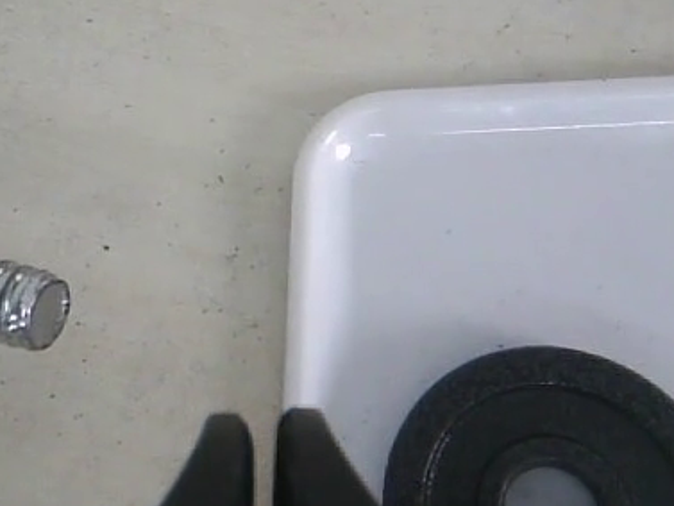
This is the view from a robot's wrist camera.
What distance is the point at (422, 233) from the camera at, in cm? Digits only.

29.8

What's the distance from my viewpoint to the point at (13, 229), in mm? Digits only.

317

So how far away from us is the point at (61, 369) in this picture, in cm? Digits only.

29.6

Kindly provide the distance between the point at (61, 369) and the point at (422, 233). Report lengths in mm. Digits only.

131

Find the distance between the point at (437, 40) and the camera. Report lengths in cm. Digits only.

32.6

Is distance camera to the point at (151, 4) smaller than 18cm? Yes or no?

no

